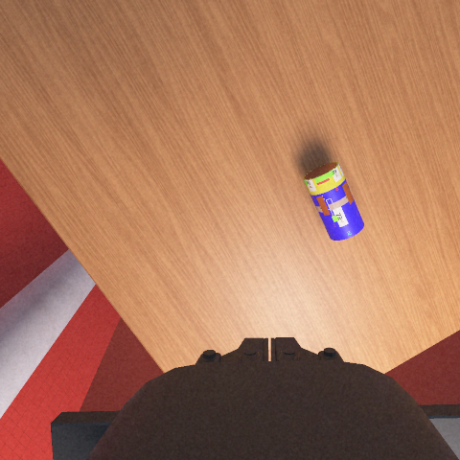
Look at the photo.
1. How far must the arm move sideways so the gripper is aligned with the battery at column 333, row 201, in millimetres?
right by 54 mm
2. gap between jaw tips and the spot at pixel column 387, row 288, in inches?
9.4 in
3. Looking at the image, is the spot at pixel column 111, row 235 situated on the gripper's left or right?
left
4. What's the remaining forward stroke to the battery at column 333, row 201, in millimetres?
141 mm
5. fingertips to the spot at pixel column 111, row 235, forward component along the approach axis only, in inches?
5.7 in
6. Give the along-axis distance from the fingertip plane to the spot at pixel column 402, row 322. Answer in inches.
8.5 in
